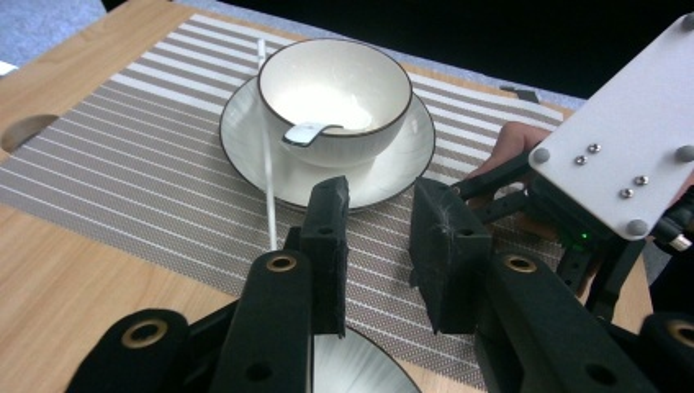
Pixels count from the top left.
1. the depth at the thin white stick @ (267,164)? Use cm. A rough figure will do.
about 26cm
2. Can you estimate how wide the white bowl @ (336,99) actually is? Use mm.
about 109mm
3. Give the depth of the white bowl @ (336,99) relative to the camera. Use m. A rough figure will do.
about 0.31m
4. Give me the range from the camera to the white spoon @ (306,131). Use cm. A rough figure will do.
about 21cm
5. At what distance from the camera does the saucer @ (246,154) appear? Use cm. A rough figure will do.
about 29cm
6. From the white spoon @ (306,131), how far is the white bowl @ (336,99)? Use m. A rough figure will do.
about 0.11m
